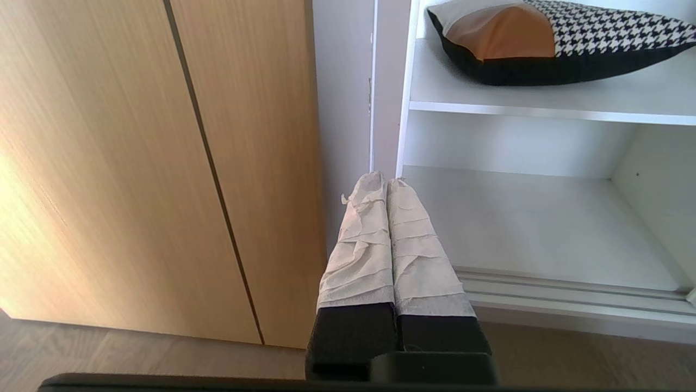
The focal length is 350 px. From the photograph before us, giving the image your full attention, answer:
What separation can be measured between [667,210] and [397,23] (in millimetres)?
1008

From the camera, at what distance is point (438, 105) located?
708 millimetres

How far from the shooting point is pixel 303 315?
0.77 m

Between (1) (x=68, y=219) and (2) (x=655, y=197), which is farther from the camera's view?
(2) (x=655, y=197)

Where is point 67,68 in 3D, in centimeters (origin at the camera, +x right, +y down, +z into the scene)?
(-35.3, -16.6, 44.2)

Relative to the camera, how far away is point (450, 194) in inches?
48.49

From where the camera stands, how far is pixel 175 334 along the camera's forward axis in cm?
87.9

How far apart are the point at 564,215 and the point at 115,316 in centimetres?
131.4

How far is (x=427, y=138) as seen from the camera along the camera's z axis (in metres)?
1.29

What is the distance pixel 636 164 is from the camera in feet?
3.78

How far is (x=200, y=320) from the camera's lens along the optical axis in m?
0.81

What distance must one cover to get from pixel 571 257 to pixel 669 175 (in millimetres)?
368

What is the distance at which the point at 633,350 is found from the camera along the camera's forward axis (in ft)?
2.86

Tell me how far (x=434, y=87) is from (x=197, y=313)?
72.4 cm

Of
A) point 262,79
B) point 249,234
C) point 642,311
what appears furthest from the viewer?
point 642,311

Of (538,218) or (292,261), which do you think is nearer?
(292,261)

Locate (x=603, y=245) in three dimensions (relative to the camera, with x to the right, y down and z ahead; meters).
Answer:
(0.756, 0.132, 1.039)
